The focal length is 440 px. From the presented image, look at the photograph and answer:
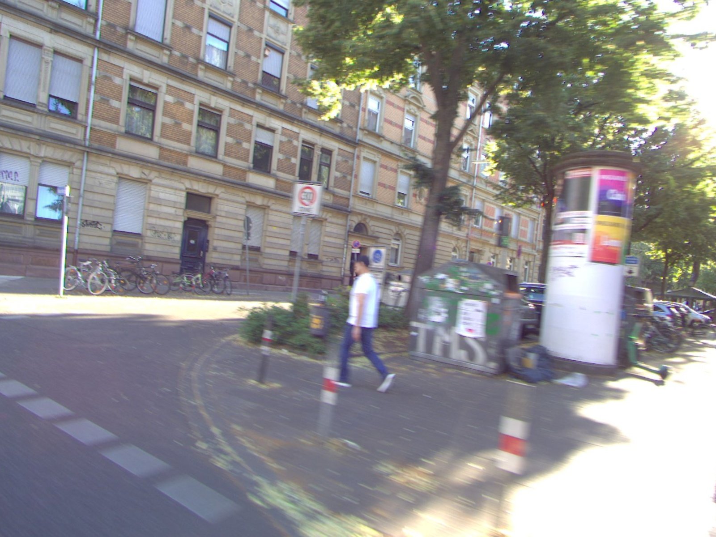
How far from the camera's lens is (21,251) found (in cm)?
1515

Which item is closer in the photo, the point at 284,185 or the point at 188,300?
the point at 188,300

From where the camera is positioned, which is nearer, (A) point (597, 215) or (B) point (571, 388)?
(B) point (571, 388)

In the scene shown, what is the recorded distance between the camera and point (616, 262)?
27.2ft

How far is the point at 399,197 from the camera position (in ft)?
94.4

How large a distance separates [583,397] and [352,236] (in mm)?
19585

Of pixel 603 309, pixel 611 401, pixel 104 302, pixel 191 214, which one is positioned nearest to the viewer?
pixel 611 401

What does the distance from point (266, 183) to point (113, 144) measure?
6629mm

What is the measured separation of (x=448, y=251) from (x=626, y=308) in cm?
2188

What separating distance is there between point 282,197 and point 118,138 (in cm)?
743

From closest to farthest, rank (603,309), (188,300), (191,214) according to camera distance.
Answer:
1. (603,309)
2. (188,300)
3. (191,214)

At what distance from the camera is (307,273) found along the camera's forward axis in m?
23.5

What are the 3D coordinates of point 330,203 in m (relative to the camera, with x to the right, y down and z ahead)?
(-1.52, -3.36, 23.97)

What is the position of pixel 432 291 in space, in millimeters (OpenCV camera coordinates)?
(1317, 398, 7743)

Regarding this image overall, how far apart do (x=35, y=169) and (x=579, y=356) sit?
17.6 m

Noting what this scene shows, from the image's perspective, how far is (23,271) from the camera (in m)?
15.1

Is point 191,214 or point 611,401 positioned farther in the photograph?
point 191,214

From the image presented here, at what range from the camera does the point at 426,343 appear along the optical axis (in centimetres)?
775

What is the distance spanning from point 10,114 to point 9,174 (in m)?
1.89

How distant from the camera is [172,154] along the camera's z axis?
60.2ft

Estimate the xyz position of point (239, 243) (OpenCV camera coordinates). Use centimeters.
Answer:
(-553, -113, 2063)

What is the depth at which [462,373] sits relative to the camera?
7284 millimetres

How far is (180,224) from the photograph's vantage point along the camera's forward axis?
18.8 metres
